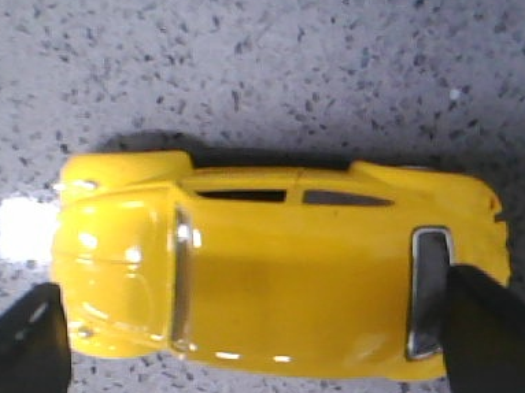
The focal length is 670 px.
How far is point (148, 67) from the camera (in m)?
0.170
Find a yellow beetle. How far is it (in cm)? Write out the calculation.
Location: (278, 270)
Edge pixels: (53, 252), (506, 279)
Apparent size = √((506 - 53)² + (279 - 252)²) = 454 px
Real size ≈ 9.9 cm
Depth = focal length · real size / apparent size = 670 · 9.9 / 454 = 14.6 cm
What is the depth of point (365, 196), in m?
0.138
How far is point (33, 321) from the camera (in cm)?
9.8
